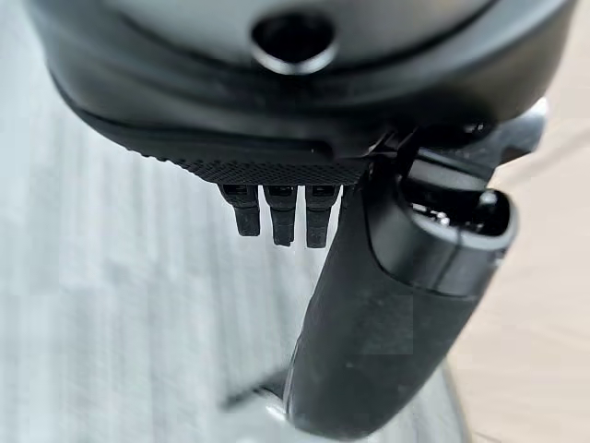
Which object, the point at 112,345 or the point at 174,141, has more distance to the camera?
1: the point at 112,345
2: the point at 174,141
1

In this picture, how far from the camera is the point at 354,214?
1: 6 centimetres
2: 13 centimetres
1

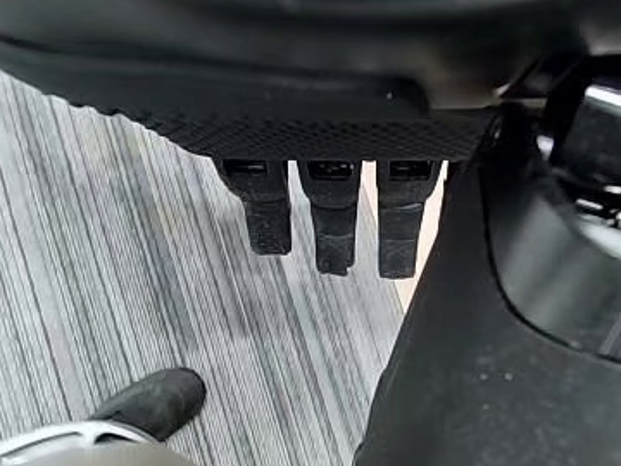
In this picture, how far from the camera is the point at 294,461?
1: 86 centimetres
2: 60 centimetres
2

